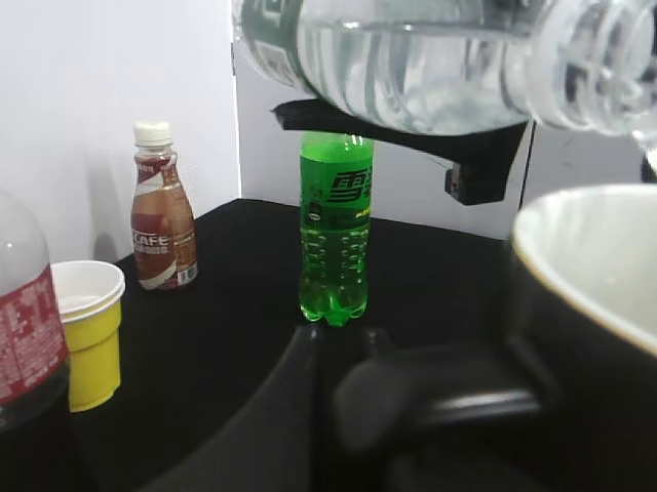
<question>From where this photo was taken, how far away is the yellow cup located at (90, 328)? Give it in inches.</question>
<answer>12.8 inches.</answer>
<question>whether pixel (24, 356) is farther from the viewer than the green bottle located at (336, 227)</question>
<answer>Nope.</answer>
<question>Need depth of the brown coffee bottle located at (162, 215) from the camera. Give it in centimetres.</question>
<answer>48.1 centimetres.</answer>
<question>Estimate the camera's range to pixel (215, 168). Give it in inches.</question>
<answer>28.3 inches.</answer>
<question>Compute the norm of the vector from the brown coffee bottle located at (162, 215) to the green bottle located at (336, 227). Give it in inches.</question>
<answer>6.9 inches.</answer>
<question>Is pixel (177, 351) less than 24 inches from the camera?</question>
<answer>Yep.</answer>
